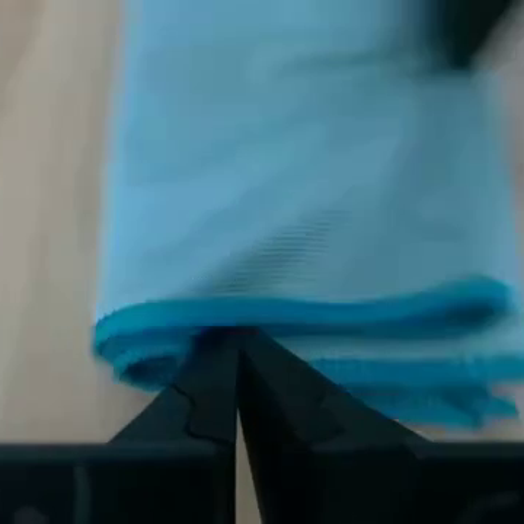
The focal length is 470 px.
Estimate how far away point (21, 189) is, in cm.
13.0
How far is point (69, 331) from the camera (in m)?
0.12
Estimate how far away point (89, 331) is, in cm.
11.8
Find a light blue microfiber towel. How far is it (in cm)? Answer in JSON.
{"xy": [310, 198], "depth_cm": 12.5}
